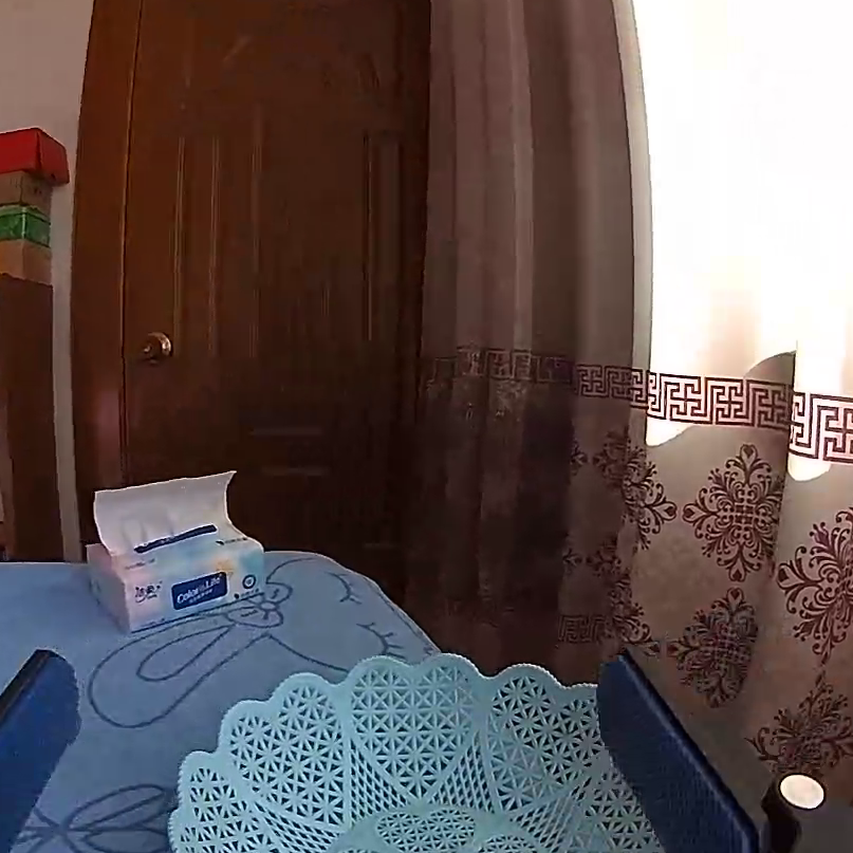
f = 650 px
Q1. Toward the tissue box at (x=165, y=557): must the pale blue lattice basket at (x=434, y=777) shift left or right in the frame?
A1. left

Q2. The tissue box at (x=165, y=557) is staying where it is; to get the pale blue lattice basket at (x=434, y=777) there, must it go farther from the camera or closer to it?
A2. farther

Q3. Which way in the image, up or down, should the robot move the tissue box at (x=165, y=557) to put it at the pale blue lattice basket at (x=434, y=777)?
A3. down

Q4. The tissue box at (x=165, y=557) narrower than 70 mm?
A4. no

